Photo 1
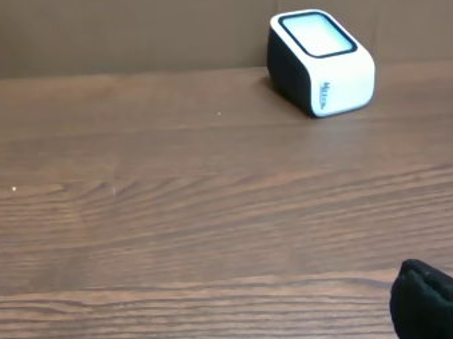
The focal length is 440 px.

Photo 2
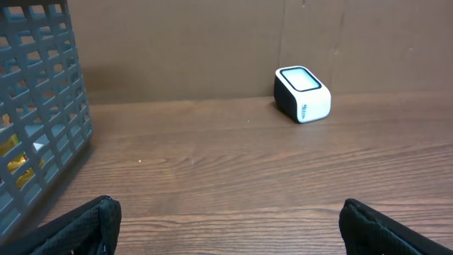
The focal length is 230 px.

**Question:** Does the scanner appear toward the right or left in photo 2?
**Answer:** Right

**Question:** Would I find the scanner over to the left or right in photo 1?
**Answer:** Right

